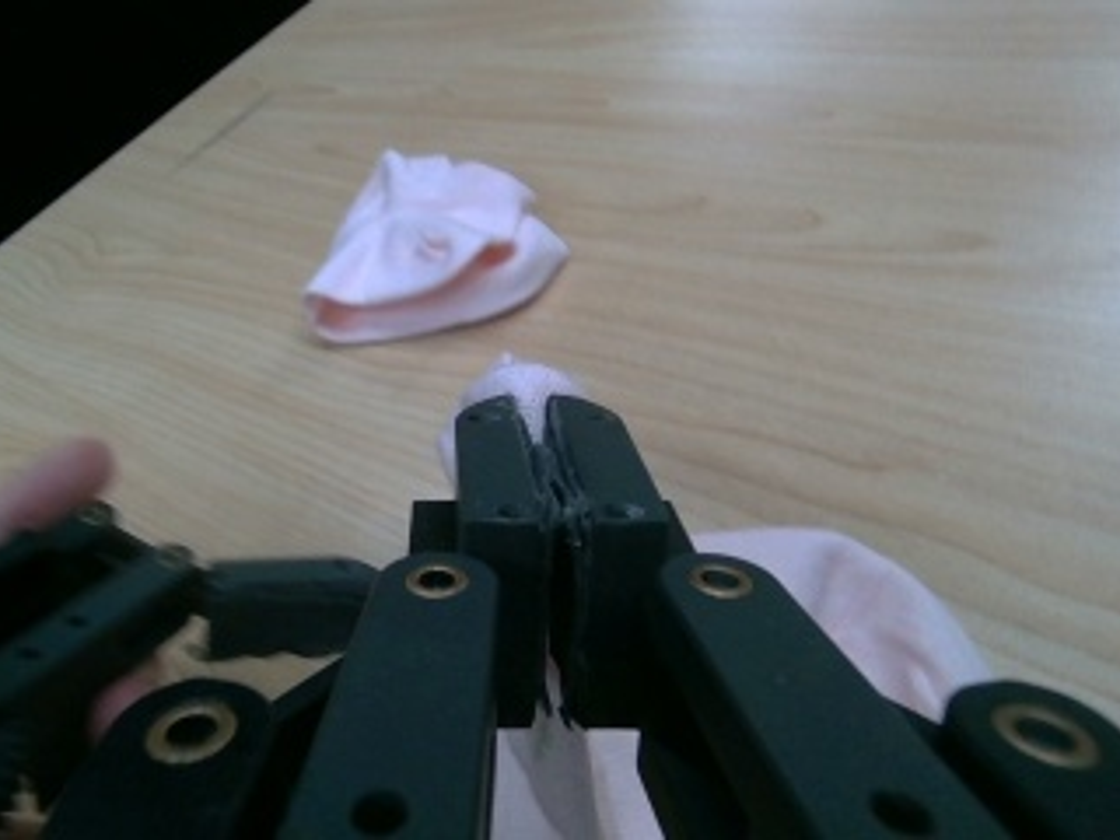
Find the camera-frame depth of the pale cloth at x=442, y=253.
It's roughly 10.5 inches from the lens.
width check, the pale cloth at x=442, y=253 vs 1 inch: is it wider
Yep.
